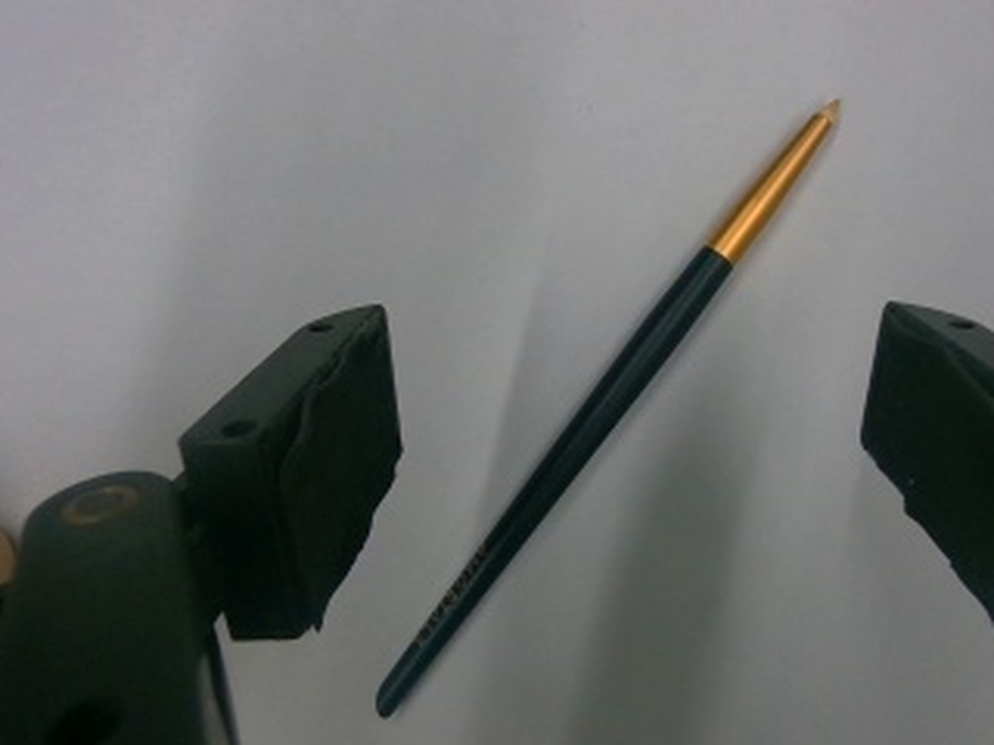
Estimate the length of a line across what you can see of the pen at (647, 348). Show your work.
Actual size ≈ 15.5 cm
Opposite edges: (379, 708), (835, 99)
Size in the image = √((835 - 379)² + (708 - 99)²) = 761 px
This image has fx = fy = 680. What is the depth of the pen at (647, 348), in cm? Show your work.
Depth = focal length · actual size / size in the image = 680 · 15.5 / 761 = 13.9 cm
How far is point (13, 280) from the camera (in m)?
0.137
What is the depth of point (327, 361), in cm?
8.5
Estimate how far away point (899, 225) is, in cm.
14.1
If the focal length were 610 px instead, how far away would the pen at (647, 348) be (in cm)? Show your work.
Depth = focal length · actual size / size in the image = 610 · 15.5 / 761 = 12.4 cm
